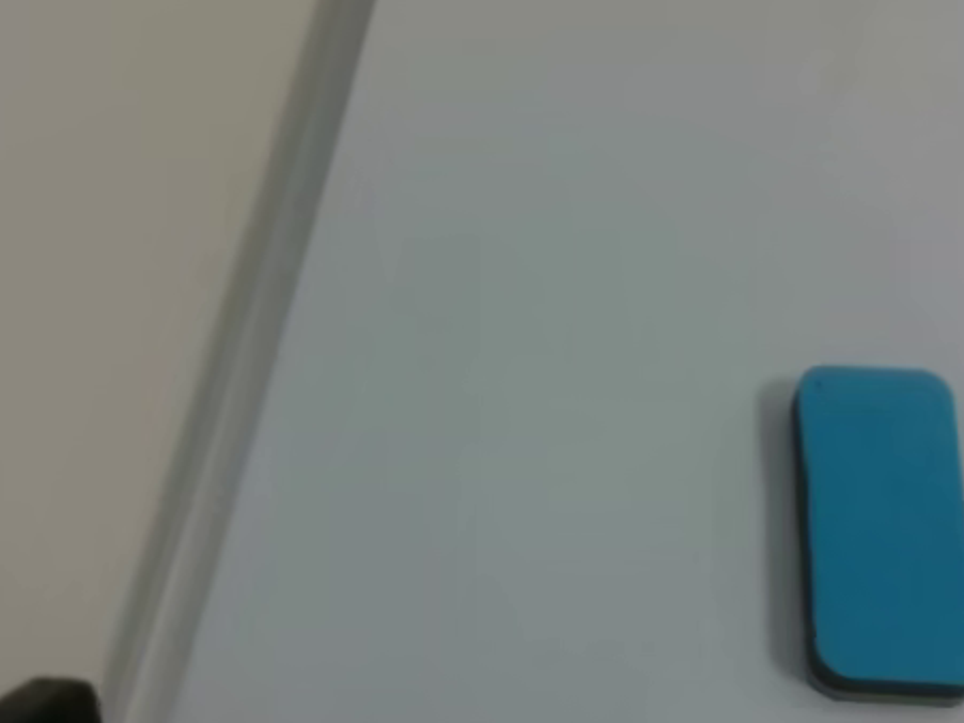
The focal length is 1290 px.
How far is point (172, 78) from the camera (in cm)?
49.7
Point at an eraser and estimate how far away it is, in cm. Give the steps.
Position in the image: (890, 533)
Opposite edges: (881, 369), (901, 700)
Size in the image = sqrt((901 - 881)^2 + (700 - 369)^2) = 332 px
Physical size ≈ 10.3 cm
Distance = focal length * physical size / size in the image = 1290 * 10.3 / 332 = 40.0 cm
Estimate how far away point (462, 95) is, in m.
0.484
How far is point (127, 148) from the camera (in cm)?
47.9
